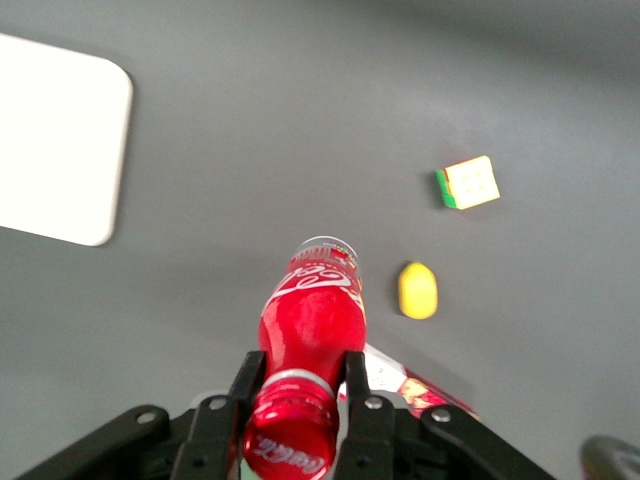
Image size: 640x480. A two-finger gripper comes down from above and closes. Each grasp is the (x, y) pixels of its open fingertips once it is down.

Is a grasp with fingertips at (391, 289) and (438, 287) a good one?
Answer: Yes

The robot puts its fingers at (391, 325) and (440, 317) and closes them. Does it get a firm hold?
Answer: No

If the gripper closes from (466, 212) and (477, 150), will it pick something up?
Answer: Yes

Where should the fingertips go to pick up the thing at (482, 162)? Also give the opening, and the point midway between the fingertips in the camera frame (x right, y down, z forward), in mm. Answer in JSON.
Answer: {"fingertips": [[448, 210], [477, 153]], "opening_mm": 87, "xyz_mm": [191, -81, 532]}

